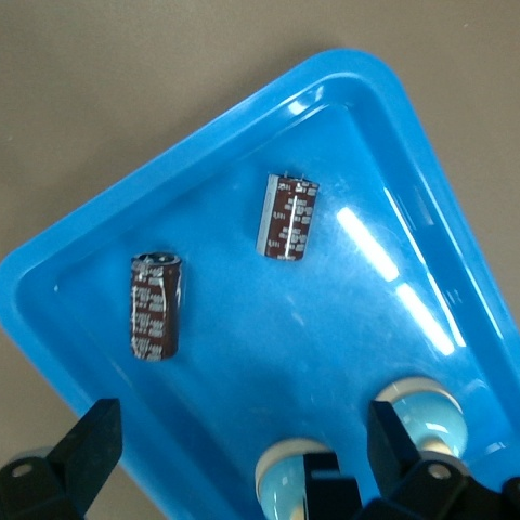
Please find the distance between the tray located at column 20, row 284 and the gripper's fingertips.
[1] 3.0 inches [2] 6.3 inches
[2] 6.3 inches
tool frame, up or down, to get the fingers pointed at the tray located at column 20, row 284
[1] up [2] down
[1] up
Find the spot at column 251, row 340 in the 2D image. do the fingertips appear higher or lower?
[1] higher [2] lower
[2] lower
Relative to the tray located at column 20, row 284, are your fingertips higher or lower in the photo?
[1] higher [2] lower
[2] lower
